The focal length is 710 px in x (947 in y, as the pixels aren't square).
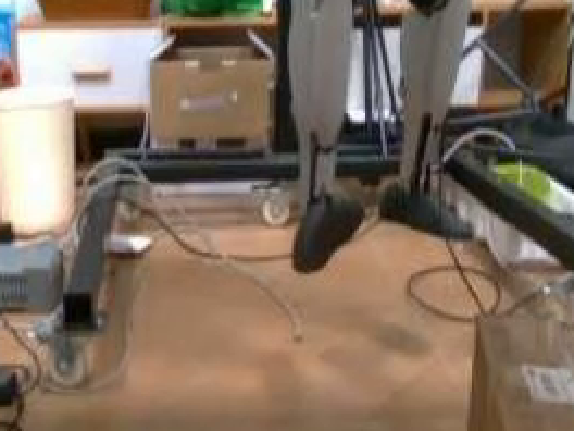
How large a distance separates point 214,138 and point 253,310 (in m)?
0.70

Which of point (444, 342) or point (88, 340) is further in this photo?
point (444, 342)

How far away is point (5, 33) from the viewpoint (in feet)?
7.48

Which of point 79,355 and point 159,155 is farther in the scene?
point 159,155

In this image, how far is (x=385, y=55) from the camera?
238.0 cm

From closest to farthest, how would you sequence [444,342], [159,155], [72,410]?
[72,410] < [444,342] < [159,155]

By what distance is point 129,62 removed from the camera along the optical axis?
2243 mm

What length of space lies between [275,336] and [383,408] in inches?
11.24

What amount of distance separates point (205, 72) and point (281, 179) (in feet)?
1.16

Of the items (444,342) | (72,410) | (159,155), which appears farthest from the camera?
(159,155)

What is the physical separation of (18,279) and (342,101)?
29.34 inches

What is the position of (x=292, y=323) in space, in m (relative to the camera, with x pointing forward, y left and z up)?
(1.465, -0.011, -0.169)

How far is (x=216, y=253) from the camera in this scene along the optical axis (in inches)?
68.41

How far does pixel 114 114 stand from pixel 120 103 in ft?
0.14

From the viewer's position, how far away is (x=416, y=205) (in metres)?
1.34

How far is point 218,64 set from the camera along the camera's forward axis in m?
2.09

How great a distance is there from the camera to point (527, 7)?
243.9 cm

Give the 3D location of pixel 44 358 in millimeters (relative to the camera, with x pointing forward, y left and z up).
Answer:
(1294, 461, -203)

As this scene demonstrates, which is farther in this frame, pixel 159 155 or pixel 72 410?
pixel 159 155

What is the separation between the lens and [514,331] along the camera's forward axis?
92.9 cm

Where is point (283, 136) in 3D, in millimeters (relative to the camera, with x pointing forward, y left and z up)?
(2057, 11, 167)

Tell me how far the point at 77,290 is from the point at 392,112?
53.95 inches

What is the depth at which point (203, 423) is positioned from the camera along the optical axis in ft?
3.75
